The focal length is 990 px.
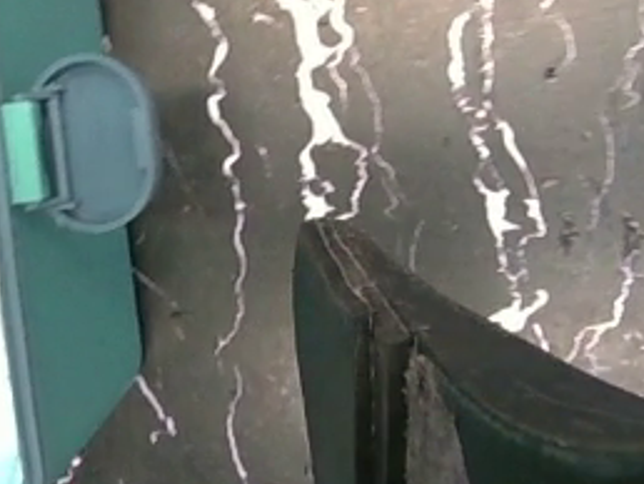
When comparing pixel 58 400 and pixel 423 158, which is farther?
pixel 423 158

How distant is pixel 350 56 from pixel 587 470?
0.318 metres

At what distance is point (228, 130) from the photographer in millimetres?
371

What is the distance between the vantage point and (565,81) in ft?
1.181

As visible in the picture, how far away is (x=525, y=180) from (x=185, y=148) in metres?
0.125

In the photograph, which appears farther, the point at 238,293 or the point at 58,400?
the point at 238,293

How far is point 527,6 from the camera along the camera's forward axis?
0.357 m

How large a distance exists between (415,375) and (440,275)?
0.939ft

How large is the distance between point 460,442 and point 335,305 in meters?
0.042

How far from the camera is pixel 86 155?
0.879ft

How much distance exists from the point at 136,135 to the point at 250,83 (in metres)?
0.114

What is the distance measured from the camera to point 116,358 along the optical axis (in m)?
0.349

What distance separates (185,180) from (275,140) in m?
0.038

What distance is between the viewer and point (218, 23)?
36.5cm

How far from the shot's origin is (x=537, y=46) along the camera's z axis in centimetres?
35.8

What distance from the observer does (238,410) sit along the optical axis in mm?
389

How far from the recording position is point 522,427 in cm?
7.3

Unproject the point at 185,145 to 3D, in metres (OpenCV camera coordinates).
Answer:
(-0.052, -0.037, 0.373)

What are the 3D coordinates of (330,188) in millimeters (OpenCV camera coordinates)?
(3, -20, 372)

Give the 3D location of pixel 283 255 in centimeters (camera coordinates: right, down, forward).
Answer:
(-1.5, 0.5, 37.8)
